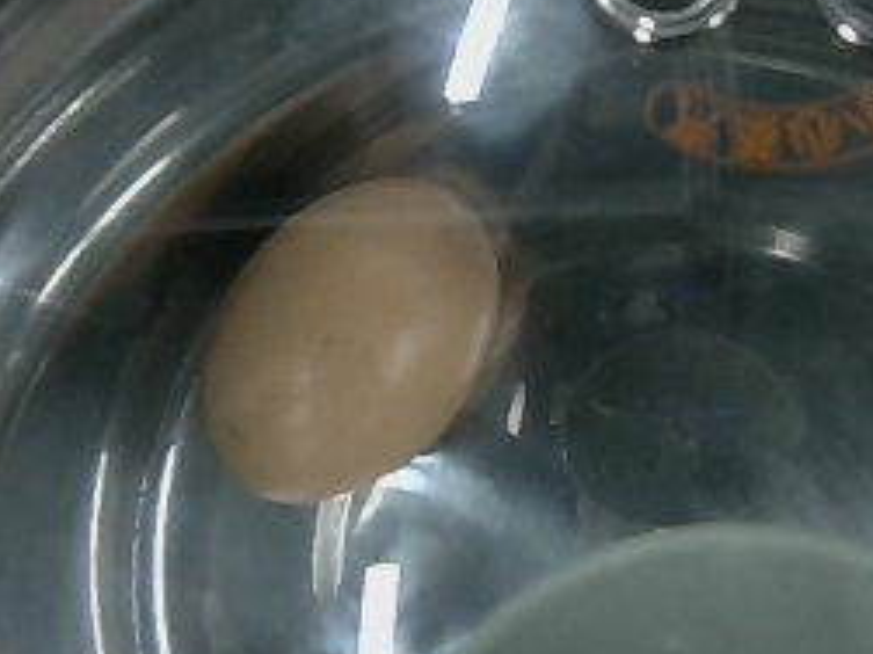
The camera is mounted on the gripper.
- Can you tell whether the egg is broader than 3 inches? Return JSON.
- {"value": false}
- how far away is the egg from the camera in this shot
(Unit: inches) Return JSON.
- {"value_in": 9.7}
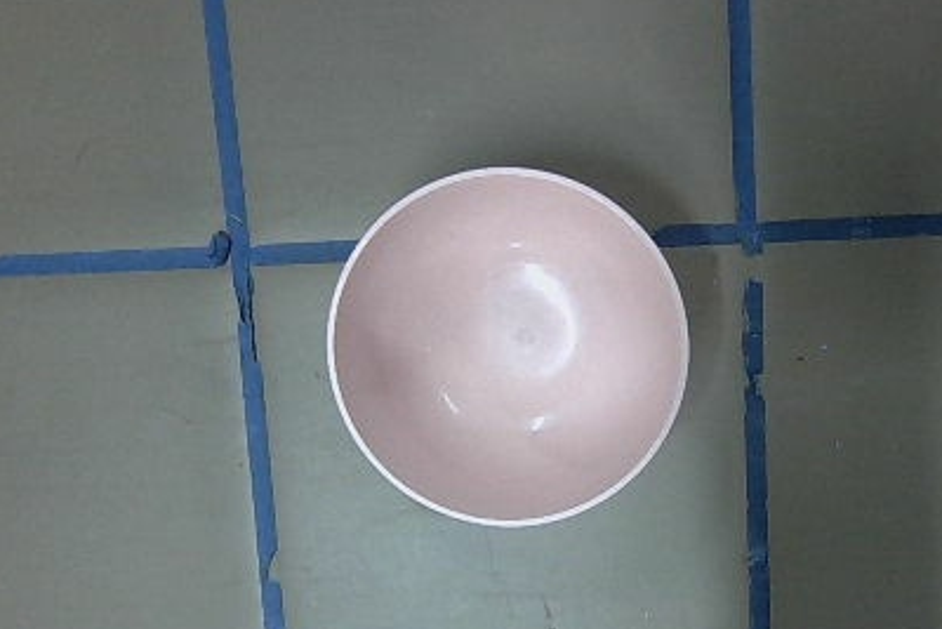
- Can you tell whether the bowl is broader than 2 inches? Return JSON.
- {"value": true}
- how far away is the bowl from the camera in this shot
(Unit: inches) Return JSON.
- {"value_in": 20.1}
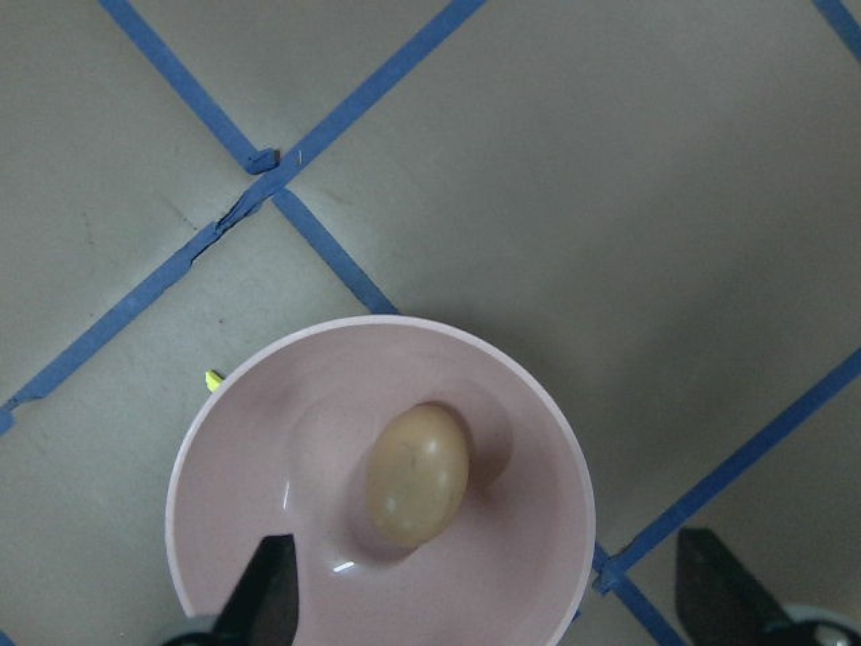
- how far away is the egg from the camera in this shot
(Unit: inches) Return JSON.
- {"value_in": 9.6}
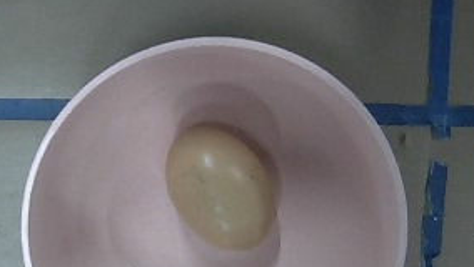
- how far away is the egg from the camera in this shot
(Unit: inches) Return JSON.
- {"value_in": 12.6}
